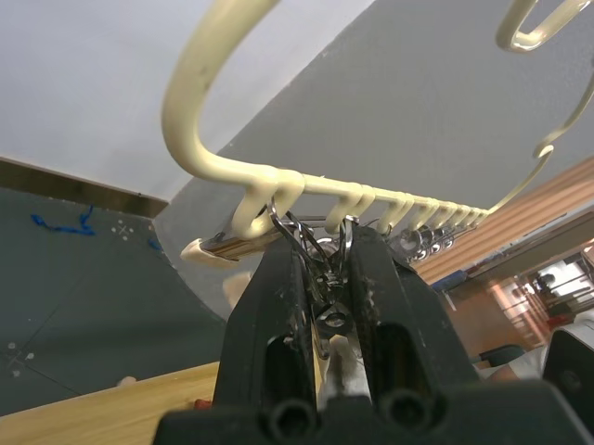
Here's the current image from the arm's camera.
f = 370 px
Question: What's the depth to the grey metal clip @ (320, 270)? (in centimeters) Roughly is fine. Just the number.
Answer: 9

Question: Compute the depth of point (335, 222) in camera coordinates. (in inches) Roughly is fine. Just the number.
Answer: 4

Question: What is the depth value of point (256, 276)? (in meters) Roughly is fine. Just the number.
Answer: 0.08

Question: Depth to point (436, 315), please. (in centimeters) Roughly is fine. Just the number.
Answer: 7

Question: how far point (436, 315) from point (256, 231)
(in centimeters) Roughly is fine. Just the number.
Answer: 5

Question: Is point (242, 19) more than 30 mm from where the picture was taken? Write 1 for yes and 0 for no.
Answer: 1

